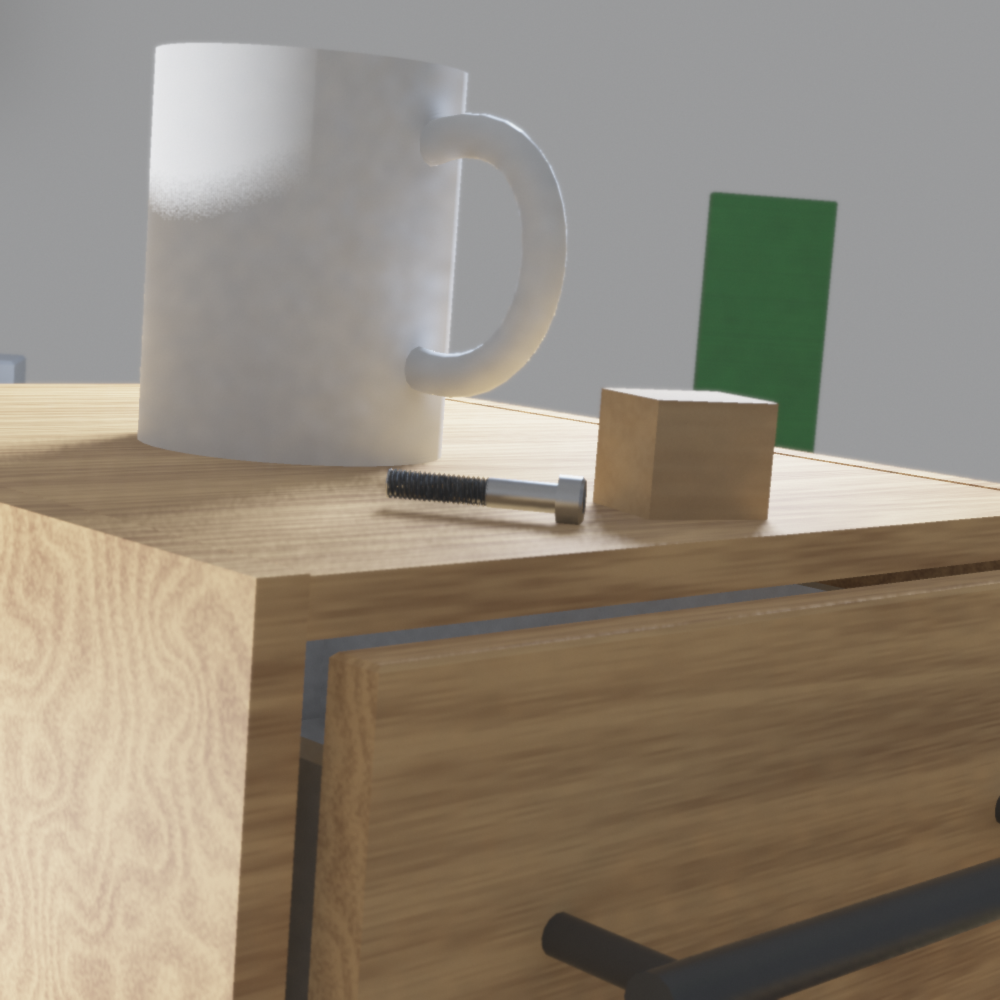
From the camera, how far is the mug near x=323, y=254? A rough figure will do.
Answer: 42 centimetres
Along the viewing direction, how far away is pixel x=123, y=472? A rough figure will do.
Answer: 39 centimetres
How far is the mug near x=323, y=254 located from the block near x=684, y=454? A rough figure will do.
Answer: 10 centimetres
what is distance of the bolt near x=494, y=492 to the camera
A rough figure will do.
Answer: 36 centimetres
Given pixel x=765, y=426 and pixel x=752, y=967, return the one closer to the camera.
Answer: pixel x=752, y=967
